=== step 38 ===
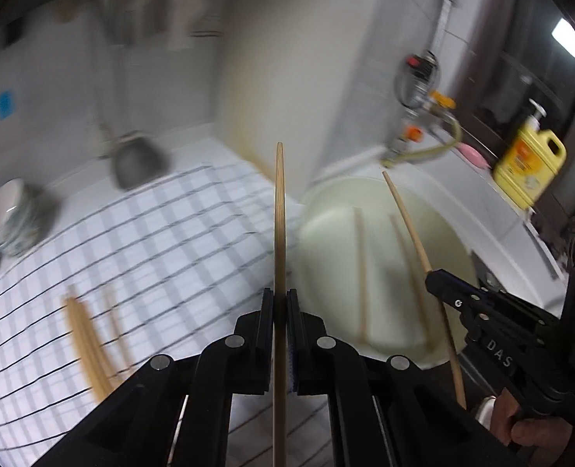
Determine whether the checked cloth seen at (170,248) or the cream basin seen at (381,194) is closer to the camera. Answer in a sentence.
The checked cloth is nearer the lens.
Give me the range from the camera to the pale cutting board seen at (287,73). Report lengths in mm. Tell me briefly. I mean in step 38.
Estimated at 289 mm.
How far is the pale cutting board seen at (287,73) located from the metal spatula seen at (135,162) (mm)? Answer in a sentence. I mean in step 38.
I'd say 269 mm.
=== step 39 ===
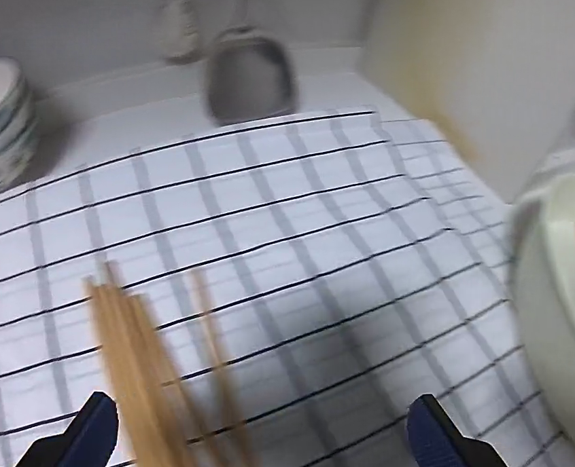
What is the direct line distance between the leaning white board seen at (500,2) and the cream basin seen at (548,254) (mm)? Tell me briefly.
Roughly 254 mm.
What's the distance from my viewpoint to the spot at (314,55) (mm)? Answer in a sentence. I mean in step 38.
It's 249 mm away.
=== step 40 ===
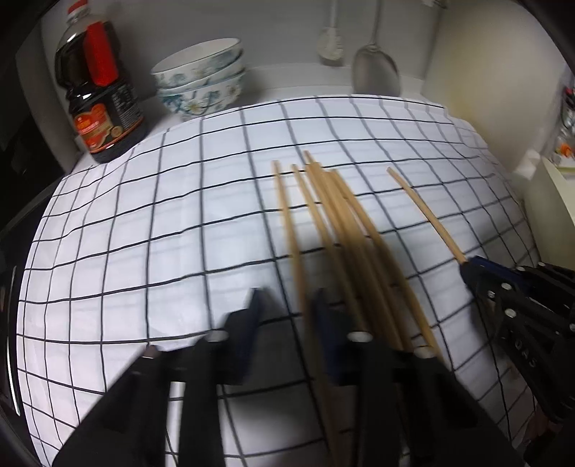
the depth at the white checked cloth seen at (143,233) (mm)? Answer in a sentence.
It's about 154 mm away.
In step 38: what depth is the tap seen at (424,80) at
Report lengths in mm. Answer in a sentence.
It's 372 mm away.
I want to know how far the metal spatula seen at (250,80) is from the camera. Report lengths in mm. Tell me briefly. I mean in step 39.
Close to 369 mm.
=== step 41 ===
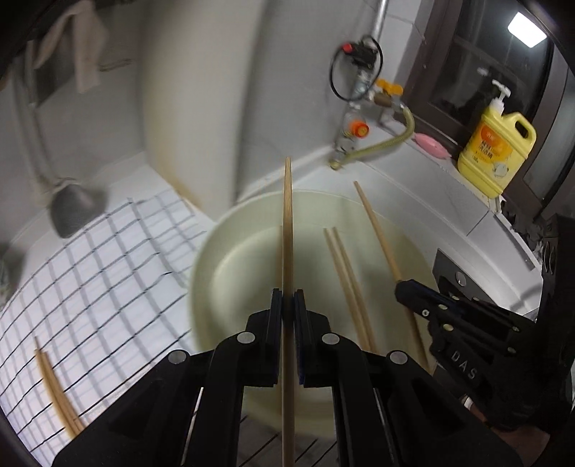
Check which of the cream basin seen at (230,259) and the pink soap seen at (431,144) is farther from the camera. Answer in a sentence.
The pink soap is further.
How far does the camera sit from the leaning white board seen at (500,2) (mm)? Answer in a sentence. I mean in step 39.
I'd say 325 mm.
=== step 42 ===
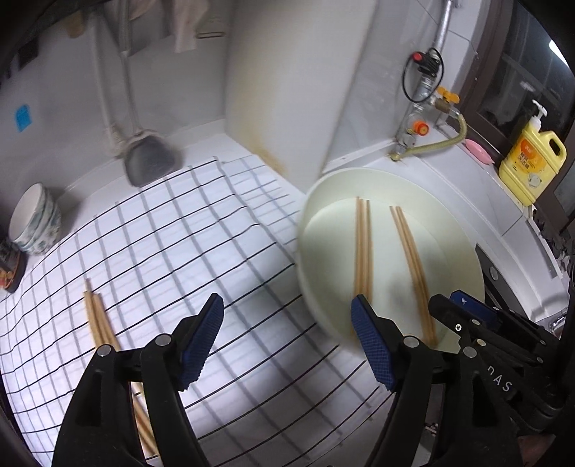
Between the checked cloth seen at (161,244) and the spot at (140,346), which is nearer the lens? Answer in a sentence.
The spot at (140,346) is closest.
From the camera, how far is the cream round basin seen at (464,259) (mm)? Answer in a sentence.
It's 271 mm away.
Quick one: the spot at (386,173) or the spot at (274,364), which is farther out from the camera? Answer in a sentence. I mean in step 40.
That would be the spot at (386,173).
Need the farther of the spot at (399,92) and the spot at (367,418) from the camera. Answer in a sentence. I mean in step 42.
That would be the spot at (399,92).
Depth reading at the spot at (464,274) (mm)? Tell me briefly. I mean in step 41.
376 mm from the camera.
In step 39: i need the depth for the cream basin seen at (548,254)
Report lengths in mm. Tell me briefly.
Looks like 252 mm.
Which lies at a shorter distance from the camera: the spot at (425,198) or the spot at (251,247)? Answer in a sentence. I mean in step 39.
The spot at (251,247) is the nearer one.
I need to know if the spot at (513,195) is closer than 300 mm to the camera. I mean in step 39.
No
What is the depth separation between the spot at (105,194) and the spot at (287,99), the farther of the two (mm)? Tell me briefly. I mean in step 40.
Around 55 mm, I think.
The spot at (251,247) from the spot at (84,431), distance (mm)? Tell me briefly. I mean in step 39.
Around 233 mm.
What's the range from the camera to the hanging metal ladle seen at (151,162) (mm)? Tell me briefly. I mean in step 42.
Looks like 303 mm.
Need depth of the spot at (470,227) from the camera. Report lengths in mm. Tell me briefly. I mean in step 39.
About 365 mm.
